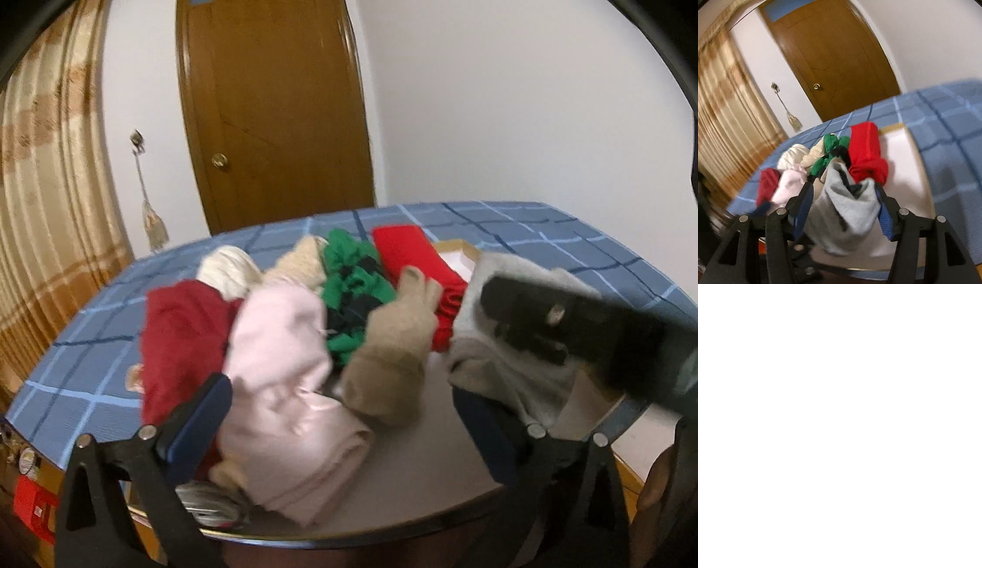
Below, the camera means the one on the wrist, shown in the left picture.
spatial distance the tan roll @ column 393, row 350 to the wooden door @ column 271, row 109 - 132.8 centimetres.
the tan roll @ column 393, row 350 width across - 3.7 centimetres.
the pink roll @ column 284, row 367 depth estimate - 12.9 centimetres.
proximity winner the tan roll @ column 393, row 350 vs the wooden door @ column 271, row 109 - The tan roll.
